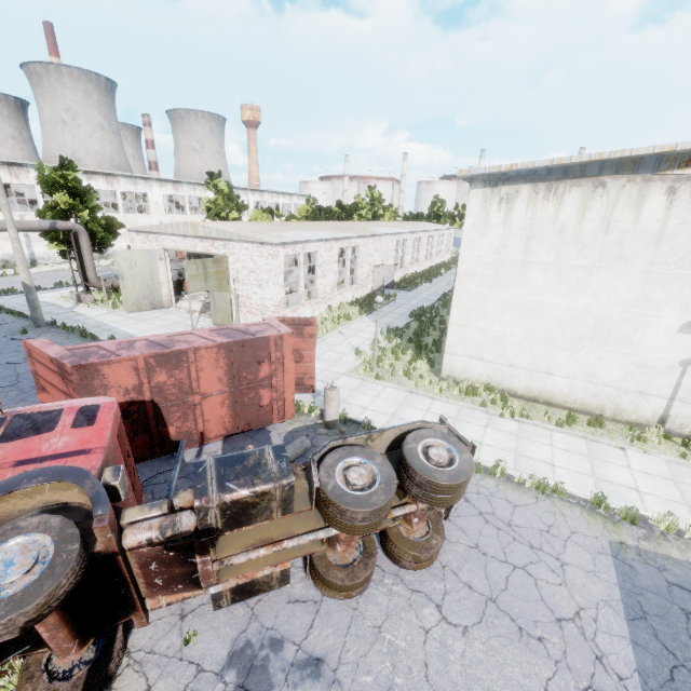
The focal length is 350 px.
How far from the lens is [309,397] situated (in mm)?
13148

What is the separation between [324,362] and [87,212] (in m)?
20.8

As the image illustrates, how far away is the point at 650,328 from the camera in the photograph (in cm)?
1112

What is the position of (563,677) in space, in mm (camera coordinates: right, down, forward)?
(3392, 5176, 5387)

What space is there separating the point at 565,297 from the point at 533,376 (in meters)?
3.12

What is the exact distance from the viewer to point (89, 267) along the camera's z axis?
77.5 feet

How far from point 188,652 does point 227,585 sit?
1016 mm

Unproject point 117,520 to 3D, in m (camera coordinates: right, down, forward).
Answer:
(-3.29, 2.53, 4.97)

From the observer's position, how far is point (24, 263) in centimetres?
1803

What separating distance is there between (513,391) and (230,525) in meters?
12.1

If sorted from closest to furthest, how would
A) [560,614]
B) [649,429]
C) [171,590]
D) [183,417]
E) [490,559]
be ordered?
[171,590]
[560,614]
[490,559]
[183,417]
[649,429]

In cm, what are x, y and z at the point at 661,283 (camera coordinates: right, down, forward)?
(975, -192, 1066)

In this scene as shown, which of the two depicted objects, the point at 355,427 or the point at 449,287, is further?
the point at 449,287

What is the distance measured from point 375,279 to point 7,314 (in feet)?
84.1

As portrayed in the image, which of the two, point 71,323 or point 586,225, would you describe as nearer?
point 586,225

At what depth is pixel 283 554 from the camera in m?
6.30

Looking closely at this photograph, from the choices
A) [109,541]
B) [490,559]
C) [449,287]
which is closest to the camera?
[109,541]

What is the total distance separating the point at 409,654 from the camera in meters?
5.59

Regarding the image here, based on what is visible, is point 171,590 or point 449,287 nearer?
point 171,590

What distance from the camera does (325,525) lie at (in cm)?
612

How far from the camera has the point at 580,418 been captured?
1254cm

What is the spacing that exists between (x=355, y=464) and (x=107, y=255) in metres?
48.7

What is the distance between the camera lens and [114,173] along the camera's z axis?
1613 inches
